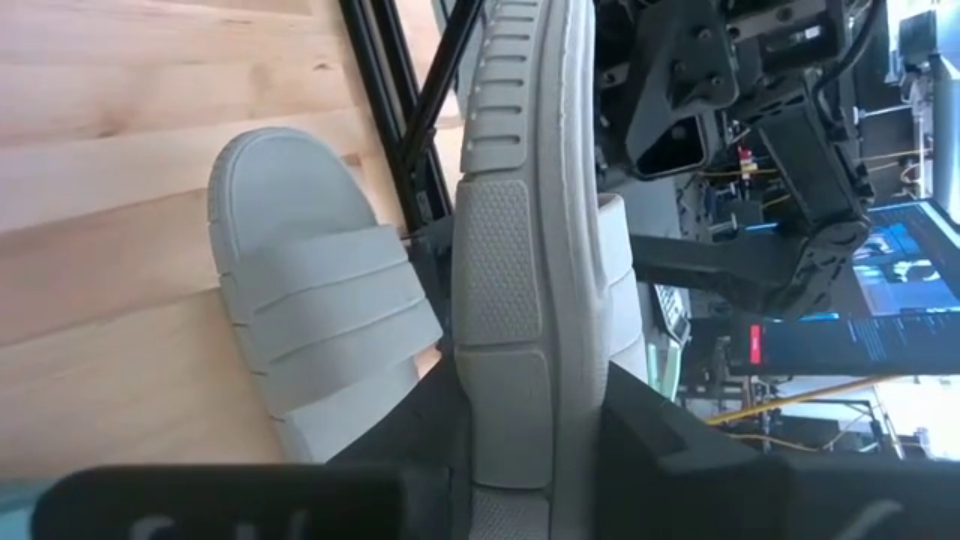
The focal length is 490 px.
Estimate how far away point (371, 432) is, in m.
0.07
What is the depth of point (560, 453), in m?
0.08
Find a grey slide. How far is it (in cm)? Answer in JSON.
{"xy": [327, 306], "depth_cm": 22.5}
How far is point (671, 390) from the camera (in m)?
0.90
